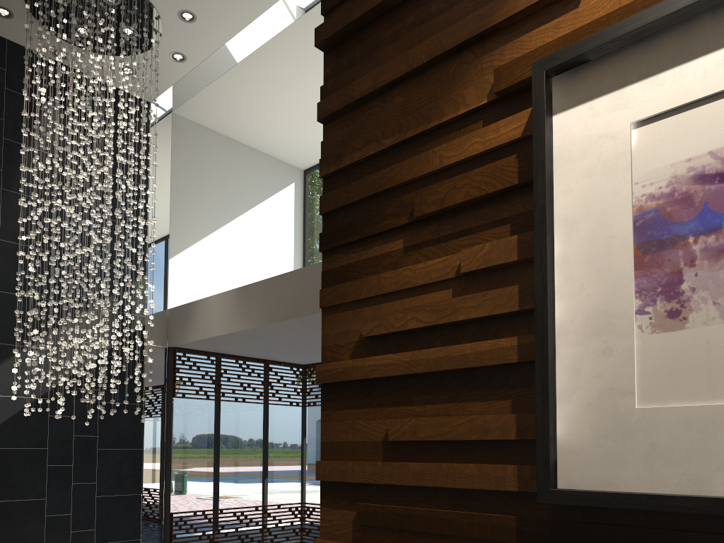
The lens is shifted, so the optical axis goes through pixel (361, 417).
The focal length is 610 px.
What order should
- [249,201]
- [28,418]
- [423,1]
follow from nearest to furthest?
[423,1]
[28,418]
[249,201]

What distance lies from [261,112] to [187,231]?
6.08 feet

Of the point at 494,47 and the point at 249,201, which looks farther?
the point at 249,201

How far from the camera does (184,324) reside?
7.63 metres

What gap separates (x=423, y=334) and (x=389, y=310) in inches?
4.5

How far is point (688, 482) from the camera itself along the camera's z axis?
35.0 inches

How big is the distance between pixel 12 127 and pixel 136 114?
5.15 feet

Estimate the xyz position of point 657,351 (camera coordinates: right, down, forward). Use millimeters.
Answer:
(450, -101, 930)

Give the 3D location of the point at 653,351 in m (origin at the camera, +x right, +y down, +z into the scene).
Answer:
(0.45, -0.10, 0.93)

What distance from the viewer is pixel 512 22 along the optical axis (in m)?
1.16

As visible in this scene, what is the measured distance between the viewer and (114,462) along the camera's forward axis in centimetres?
735

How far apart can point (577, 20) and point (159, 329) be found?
7.40 meters

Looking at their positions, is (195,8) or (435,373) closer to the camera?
(435,373)

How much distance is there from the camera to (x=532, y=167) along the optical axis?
109 centimetres

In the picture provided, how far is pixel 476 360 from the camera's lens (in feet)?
3.82

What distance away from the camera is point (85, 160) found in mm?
6094

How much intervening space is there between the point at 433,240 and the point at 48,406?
6.14 meters

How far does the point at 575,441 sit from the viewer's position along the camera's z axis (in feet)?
3.30

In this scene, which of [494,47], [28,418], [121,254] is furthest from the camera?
[28,418]

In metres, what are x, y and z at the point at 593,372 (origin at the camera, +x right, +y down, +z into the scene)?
(0.38, -0.07, 0.99)

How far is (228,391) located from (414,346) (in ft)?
24.7

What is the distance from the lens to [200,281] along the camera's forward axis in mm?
8295

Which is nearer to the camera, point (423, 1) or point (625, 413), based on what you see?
point (625, 413)
